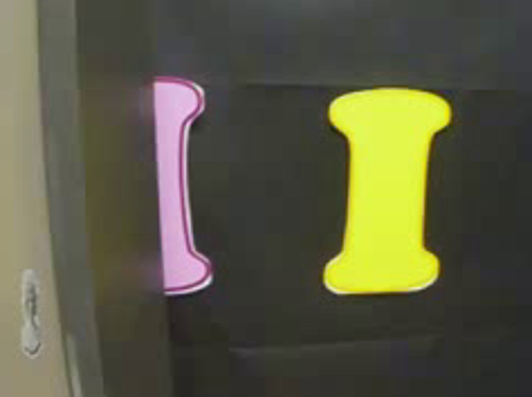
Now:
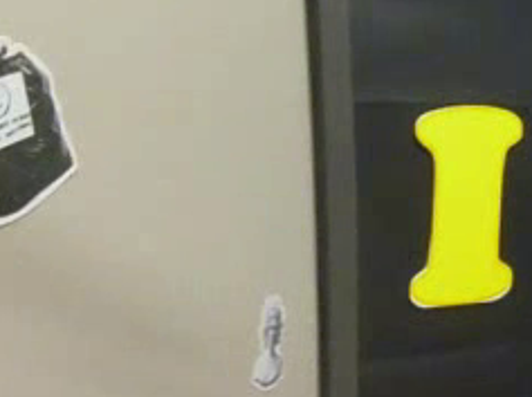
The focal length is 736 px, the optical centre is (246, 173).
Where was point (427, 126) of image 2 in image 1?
[343, 110]
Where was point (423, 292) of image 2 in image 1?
[338, 278]
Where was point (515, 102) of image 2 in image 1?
[443, 85]
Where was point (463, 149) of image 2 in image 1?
[383, 133]
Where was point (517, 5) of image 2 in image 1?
out of view
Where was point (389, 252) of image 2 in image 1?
[298, 236]
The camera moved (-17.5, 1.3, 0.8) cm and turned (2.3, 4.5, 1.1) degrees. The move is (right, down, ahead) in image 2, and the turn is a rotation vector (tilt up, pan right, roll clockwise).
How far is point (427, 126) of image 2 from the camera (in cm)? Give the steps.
Same point in image 1: (343, 110)
Lens distortion: too large to triangulate
Depth by eye ≈ 91.3 cm
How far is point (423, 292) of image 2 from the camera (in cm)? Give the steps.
Same point in image 1: (338, 278)
Lens distortion: too large to triangulate
Depth by eye ≈ 94.4 cm
